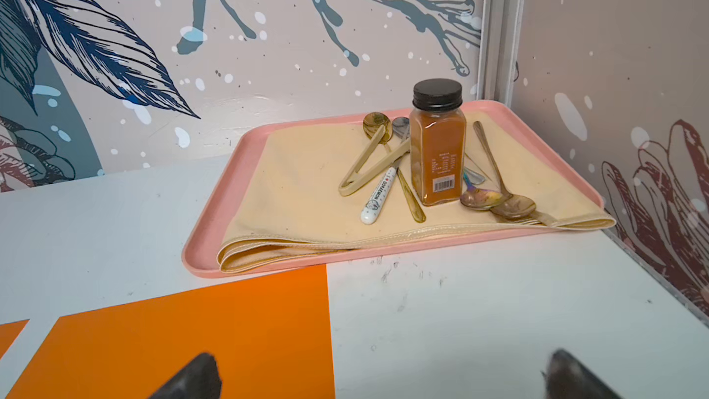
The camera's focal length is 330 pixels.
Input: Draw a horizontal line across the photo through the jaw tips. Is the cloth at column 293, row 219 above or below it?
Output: Above
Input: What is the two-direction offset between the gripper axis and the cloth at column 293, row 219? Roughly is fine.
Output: Left: 0.08 m; down: 0.09 m
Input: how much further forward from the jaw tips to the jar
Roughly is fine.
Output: About 0.21 m
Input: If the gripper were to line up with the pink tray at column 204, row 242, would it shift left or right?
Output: Left
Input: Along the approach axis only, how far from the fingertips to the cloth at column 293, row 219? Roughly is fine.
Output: About 0.21 m
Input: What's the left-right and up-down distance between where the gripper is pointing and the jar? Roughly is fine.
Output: Right: 0.05 m; up: 0.00 m
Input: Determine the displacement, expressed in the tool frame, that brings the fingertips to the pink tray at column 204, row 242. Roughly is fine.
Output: Left: 0.17 m; down: 0.10 m; forward: 0.19 m
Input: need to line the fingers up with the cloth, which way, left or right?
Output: Left
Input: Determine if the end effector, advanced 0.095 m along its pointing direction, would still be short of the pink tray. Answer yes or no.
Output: Yes
